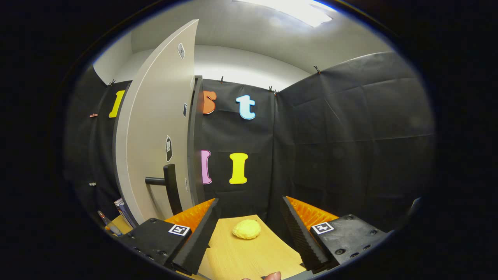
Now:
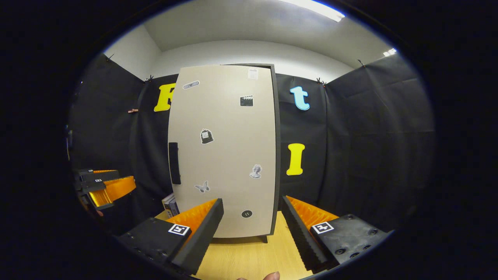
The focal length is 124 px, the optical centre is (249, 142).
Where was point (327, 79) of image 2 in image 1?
[280, 88]
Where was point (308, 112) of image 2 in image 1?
[254, 121]
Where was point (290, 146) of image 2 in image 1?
[232, 155]
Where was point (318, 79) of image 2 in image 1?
[270, 87]
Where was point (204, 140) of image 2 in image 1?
moved
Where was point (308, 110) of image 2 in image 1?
[253, 119]
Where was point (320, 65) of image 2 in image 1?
[275, 72]
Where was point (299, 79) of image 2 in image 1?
[249, 87]
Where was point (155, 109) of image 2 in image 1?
[109, 115]
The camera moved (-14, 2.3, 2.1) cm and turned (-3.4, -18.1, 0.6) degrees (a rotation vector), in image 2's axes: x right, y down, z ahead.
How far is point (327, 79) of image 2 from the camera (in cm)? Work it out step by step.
Match in image 1: (280, 88)
Lens distortion: too large to triangulate
Depth by eye ≈ 94.3 cm
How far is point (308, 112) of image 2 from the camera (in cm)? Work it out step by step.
Match in image 1: (254, 121)
Lens distortion: too large to triangulate
Depth by eye ≈ 87.9 cm
